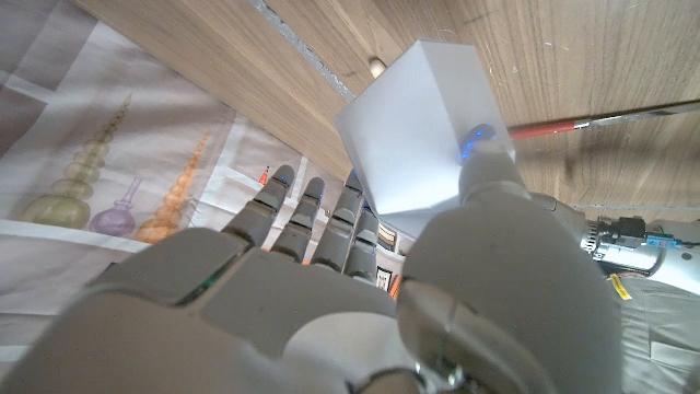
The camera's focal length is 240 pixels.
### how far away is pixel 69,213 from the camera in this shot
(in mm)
About 328 millimetres

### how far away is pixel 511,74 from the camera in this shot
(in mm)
About 289 millimetres

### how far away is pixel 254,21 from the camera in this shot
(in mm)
About 289 millimetres

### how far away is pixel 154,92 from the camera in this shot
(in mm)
About 399 millimetres

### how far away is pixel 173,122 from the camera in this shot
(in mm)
About 415 millimetres

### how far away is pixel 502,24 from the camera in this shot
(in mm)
About 237 millimetres

